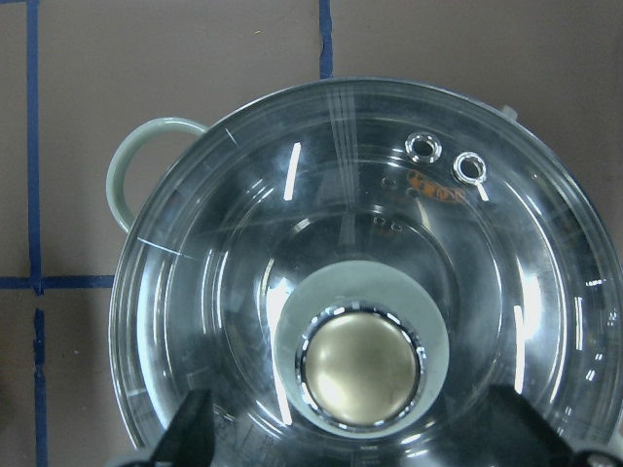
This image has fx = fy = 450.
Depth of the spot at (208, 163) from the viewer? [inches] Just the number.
8.8

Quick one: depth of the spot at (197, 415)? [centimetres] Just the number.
12.8

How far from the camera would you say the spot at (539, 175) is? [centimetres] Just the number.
20.9

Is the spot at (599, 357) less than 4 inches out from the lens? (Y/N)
N.

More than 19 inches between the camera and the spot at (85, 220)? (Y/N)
N.

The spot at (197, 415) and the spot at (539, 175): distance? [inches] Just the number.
7.0

